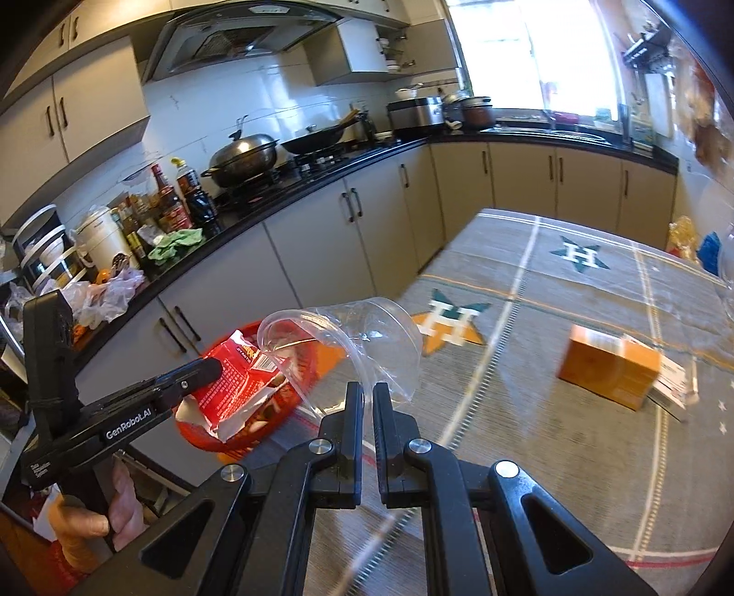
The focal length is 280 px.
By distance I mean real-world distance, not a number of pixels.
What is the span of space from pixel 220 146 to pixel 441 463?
4.771 ft

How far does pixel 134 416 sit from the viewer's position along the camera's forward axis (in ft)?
0.358

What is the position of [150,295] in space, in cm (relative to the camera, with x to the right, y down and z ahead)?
(-55.0, -5.4, 57.9)

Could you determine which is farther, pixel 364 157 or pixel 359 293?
pixel 359 293

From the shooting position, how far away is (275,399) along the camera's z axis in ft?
0.741

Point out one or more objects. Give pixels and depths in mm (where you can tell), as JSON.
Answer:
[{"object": "orange box", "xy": [610, 371]}, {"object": "clear plastic cup", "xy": [367, 334]}, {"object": "wrapper", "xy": [234, 385], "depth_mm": 208}, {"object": "basket", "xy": [303, 380]}, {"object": "patterned tablecloth", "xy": [528, 435], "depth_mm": 186}]

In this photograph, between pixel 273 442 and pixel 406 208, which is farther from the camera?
pixel 406 208

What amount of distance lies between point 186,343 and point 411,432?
80.4 centimetres

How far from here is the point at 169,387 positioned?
14.7 cm

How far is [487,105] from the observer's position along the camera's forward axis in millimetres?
1246

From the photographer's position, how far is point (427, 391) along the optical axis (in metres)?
0.247

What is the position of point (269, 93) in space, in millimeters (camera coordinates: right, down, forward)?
(-500, -1197, 1095)

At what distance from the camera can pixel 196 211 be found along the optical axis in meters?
0.797

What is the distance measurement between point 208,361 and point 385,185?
3.976 feet

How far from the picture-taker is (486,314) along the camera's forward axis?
0.989 ft

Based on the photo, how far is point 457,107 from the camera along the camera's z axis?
1.392 metres

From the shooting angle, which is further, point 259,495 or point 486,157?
point 486,157

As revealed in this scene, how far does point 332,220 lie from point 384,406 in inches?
39.68
